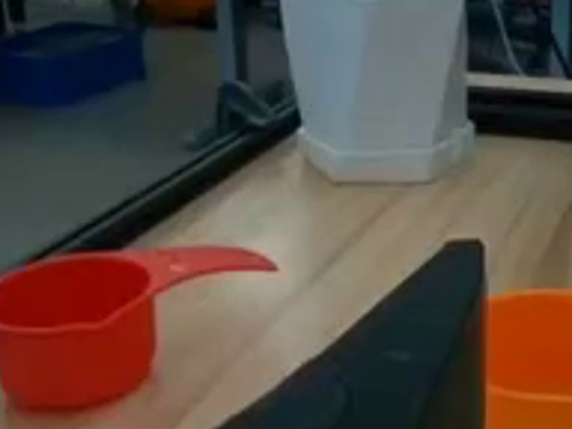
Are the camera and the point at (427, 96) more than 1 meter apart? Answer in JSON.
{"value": false}
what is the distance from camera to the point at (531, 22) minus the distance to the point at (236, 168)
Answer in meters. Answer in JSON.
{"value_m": 2.923}
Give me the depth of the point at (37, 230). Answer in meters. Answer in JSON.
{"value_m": 3.093}
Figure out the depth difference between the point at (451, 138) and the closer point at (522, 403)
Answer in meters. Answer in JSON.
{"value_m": 0.361}
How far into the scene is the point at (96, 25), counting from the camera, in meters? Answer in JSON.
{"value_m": 4.733}
